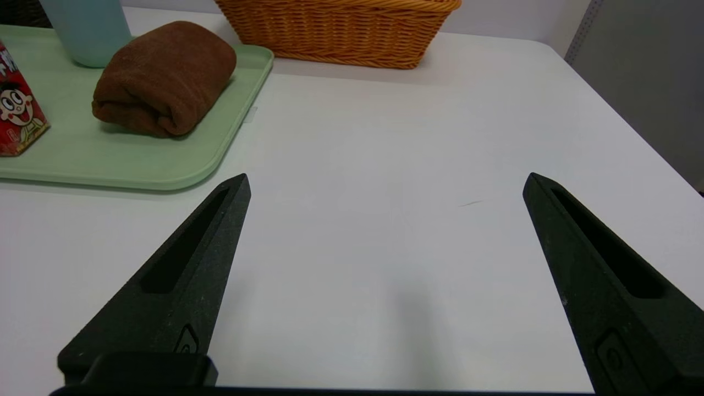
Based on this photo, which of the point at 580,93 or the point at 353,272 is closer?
the point at 353,272

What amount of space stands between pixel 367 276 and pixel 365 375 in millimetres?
58

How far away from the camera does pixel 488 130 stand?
13.94 inches

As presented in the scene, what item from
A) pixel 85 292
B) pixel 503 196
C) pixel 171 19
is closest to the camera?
pixel 85 292

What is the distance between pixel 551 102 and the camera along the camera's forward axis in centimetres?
40.9

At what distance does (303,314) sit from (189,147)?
183 mm

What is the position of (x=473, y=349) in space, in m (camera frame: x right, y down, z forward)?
(0.063, 0.079, 0.188)

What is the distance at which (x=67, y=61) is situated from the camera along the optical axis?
39.6 centimetres

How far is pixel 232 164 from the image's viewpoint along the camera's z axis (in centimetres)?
28.6

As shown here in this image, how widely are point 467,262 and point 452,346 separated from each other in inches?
2.35

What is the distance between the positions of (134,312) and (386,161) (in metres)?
0.252

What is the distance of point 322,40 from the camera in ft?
1.392

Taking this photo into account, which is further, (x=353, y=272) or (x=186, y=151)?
(x=186, y=151)

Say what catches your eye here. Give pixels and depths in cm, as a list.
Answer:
- tray (138, 165): 27.6 cm

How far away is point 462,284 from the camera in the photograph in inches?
8.57

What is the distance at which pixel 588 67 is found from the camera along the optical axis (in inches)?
25.67

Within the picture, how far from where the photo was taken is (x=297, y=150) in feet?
1.009

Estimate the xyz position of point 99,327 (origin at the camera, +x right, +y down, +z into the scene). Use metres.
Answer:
(-0.047, 0.023, 0.064)
